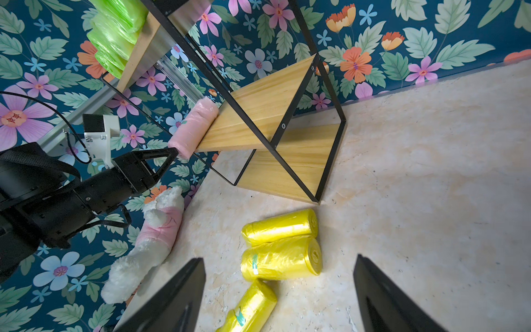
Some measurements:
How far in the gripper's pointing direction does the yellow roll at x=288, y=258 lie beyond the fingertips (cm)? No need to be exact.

13 centimeters

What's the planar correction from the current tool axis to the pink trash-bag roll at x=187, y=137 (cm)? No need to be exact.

left by 19 centimeters, down by 4 centimeters

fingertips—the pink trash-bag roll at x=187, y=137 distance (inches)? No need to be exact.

14 inches

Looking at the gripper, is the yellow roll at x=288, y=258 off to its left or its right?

right

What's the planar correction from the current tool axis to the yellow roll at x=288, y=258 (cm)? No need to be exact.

right by 2 centimeters, down by 16 centimeters

